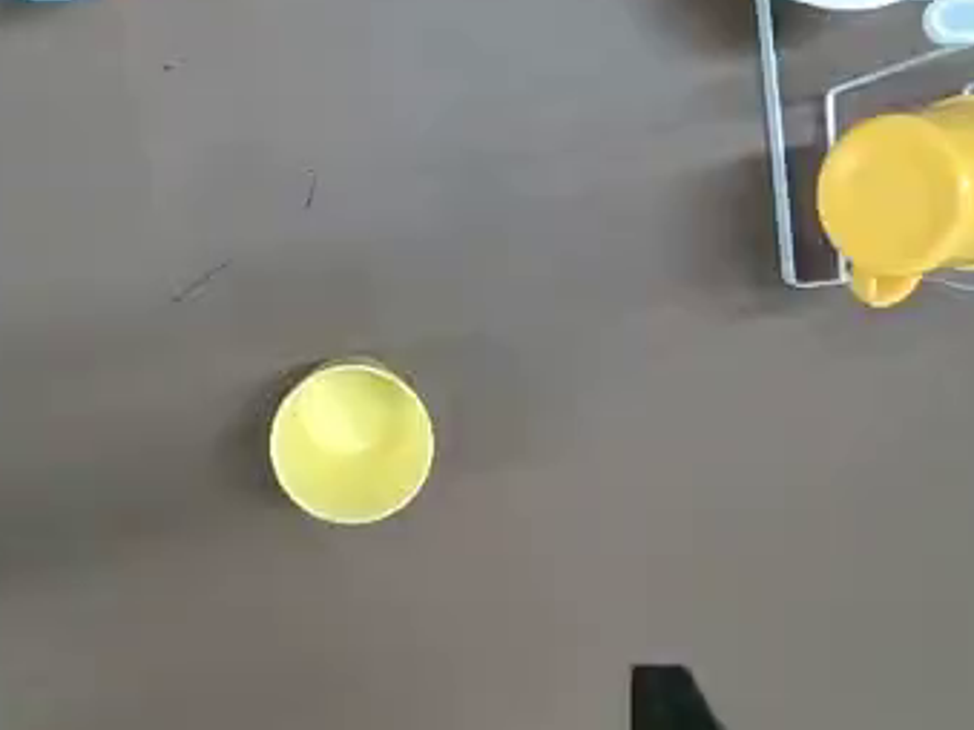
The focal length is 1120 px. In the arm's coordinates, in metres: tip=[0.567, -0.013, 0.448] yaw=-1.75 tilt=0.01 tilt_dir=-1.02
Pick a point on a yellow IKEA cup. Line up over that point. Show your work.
Yellow IKEA cup: at (351, 444)
Spot straight below the gripper: (354, 297)
Error right in the picture: about -0.001 m
Error up in the picture: about -0.071 m
Picture right, in the arm's axes = (cos(yaw), sin(yaw)) = (cos(-1.75), sin(-1.75)) = (-0.178, -0.984)
Picture up, in the arm's axes = (-sin(yaw), cos(yaw)) = (0.984, -0.178)
Move = error right * picture right + error up * picture up = -0.001 * (-0.178, -0.984) + (-0.071) * (0.984, -0.178) = (-0.070, 0.014) m
New position = tip + move = (0.567, -0.013) + (-0.070, 0.014) = (0.497, 0.001) m
Length of the move = sqrt((-0.070)^2 + 0.014^2) = 0.071 m
Lined up before the move (within 0.02 m)? 0.071 >= 0.02, so no
